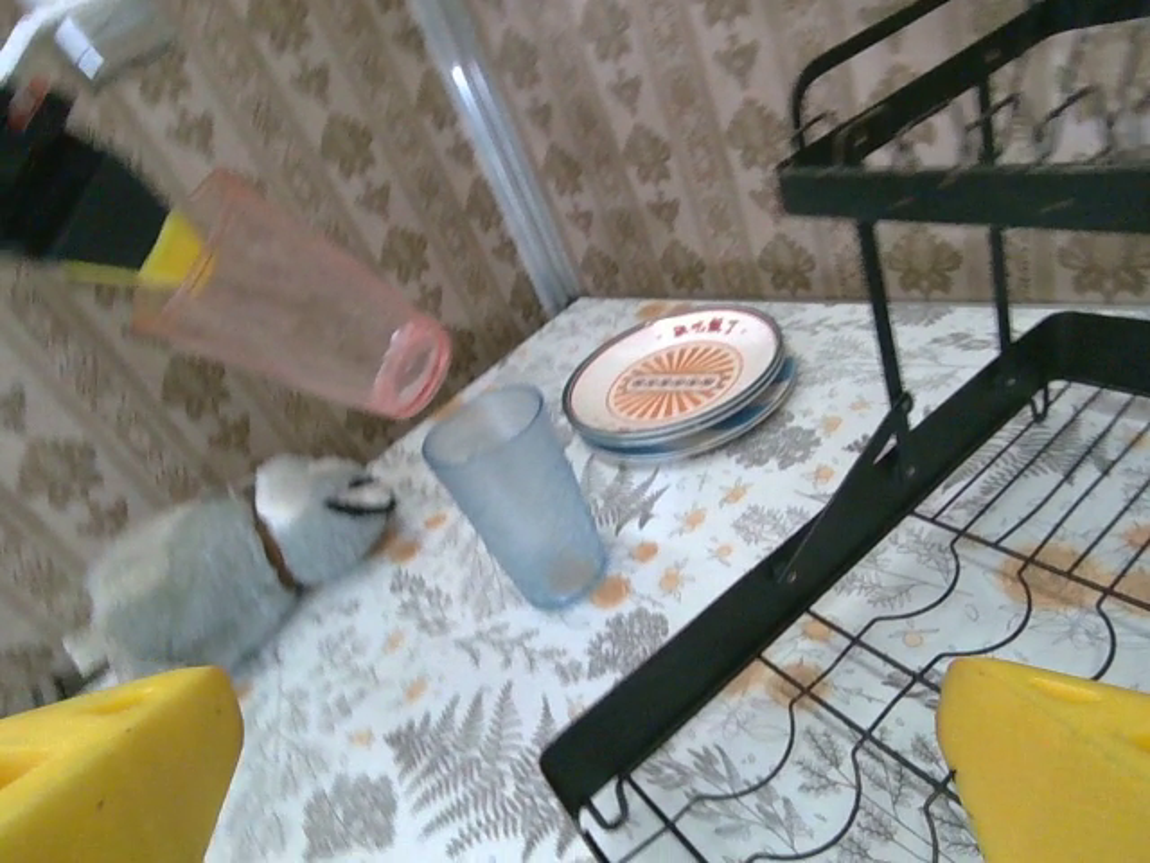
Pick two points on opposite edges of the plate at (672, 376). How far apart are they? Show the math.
Physical size ≈ 19.5 cm
Edges: (565, 412), (781, 340)
Size in pixels = √((781 - 565)² + (412 - 340)²) = 228 px
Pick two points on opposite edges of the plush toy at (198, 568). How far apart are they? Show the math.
Physical size ≈ 13.6 cm
Edges: (169, 510), (242, 657)
Size in pixels = √((242 - 169)² + (657 - 510)²) = 164 px
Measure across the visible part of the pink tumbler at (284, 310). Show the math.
Physical size ≈ 13.2 cm
Edges: (197, 259), (432, 396)
Size in pixels = √((432 - 197)² + (396 - 259)²) = 272 px
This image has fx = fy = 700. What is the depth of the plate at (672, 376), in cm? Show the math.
Distance = focal length · physical size / size in pixels = 700 · 19.5 / 228 = 59.9 cm
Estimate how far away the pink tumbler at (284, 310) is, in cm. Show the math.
Distance = focal length · physical size / size in pixels = 700 · 13.2 / 272 = 34.0 cm
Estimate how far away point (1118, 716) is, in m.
0.073
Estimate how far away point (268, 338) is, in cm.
34.3
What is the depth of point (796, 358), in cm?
62.6
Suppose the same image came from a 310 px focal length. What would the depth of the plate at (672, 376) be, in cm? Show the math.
Distance = focal length · physical size / size in pixels = 310 · 19.5 / 228 = 26.5 cm
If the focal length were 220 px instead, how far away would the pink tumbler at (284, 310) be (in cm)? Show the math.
Distance = focal length · physical size / size in pixels = 220 · 13.2 / 272 = 10.7 cm
